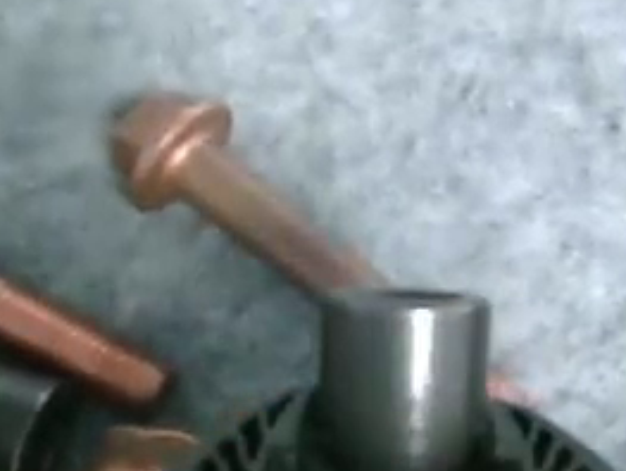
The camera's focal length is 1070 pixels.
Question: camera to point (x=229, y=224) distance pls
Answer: 0.159 meters.

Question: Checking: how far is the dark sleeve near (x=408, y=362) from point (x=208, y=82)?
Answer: 0.078 meters.

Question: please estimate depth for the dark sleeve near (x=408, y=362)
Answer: 0.114 meters.

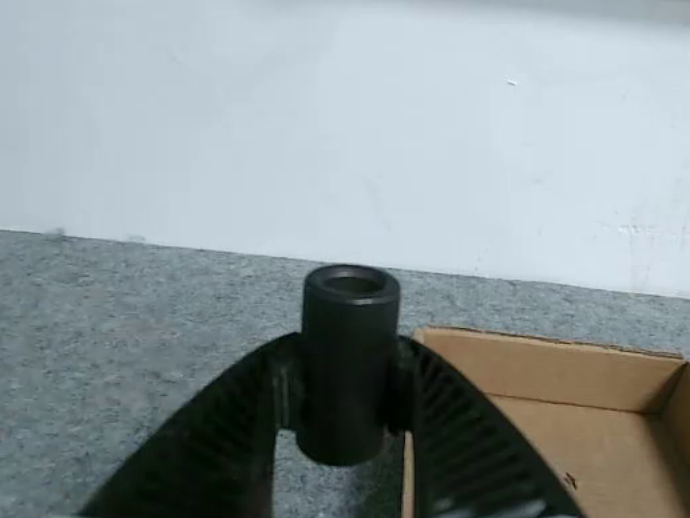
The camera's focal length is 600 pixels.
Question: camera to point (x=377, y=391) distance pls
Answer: 0.127 meters.

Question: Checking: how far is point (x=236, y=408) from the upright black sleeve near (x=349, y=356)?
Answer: 0.026 meters.

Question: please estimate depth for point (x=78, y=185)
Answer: 0.473 meters.

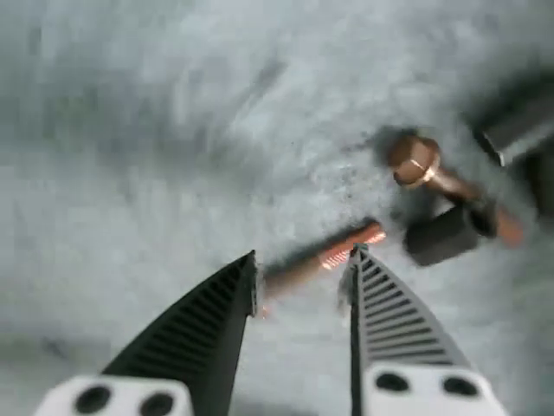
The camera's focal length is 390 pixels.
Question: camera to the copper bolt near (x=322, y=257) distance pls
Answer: 0.179 meters.

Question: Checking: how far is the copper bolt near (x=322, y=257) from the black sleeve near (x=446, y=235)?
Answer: 0.054 meters.

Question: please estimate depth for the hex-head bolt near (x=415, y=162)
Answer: 0.145 meters.

